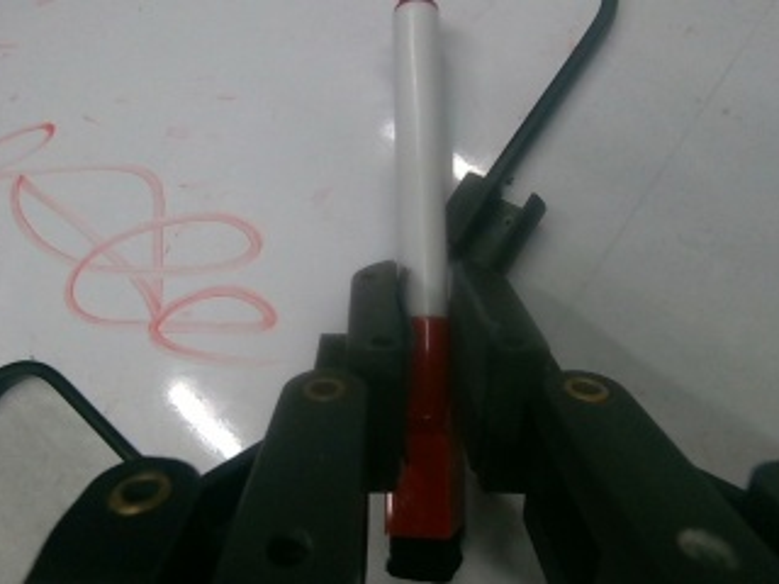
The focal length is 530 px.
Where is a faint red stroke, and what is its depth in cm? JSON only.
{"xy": [169, 322], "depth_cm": 12.7}
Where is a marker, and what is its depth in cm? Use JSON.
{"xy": [422, 504], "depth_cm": 8.4}
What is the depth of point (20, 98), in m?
0.168
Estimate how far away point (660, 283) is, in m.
0.104
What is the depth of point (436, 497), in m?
0.084
